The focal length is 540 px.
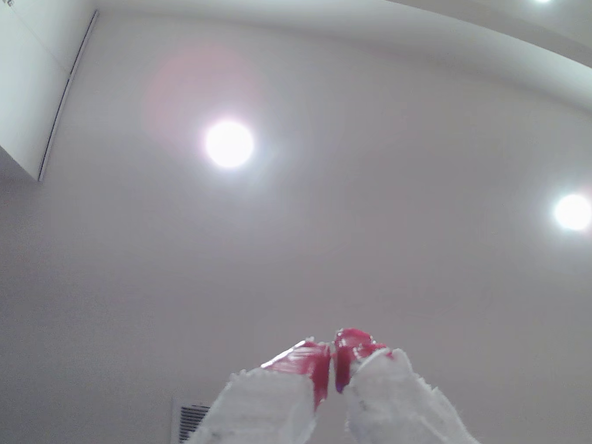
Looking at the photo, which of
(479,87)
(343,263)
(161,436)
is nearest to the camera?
(161,436)

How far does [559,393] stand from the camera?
19.36 inches

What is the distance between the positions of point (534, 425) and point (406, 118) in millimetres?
352

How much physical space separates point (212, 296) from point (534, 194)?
35.1 centimetres

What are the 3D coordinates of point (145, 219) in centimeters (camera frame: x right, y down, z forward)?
(-13.5, -0.3, 47.0)

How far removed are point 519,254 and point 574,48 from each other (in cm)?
25.1

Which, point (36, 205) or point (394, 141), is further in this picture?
point (394, 141)

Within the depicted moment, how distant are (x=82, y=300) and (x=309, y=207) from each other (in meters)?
0.224

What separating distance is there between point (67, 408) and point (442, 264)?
379mm

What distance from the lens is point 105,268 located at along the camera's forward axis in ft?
1.496

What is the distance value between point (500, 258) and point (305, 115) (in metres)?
0.241

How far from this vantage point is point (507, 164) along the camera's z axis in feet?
1.753

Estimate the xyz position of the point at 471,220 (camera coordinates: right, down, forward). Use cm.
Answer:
(17.5, -0.2, 51.4)

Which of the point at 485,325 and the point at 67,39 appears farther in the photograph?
the point at 485,325

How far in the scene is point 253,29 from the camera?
1.718ft

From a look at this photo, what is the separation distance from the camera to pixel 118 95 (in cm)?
48.9

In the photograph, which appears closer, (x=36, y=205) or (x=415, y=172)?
(x=36, y=205)

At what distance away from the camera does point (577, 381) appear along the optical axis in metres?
0.497

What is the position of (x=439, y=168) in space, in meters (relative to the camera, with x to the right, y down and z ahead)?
(0.142, -0.054, 0.520)

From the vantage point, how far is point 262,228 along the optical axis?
483 millimetres

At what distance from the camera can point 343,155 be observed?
0.508 m

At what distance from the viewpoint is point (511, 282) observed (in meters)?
0.508

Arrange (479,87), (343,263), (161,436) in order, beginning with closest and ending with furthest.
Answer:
(161,436) < (343,263) < (479,87)
